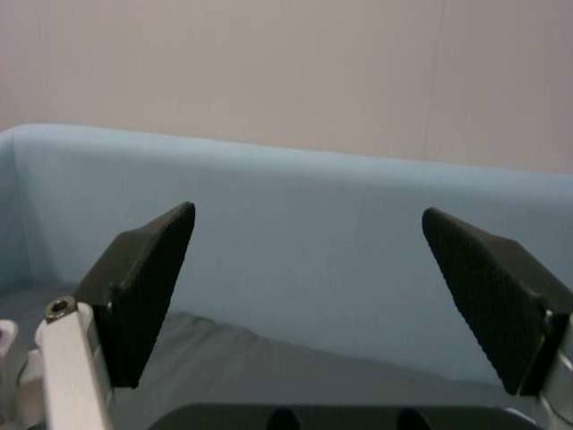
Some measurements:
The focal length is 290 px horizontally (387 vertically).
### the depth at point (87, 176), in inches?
Around 32.5 inches

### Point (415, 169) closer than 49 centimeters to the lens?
No

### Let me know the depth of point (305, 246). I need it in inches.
Around 28.2 inches

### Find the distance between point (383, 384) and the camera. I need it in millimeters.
Around 638 millimeters

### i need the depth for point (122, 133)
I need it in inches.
Around 31.0 inches

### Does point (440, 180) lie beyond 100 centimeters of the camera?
No

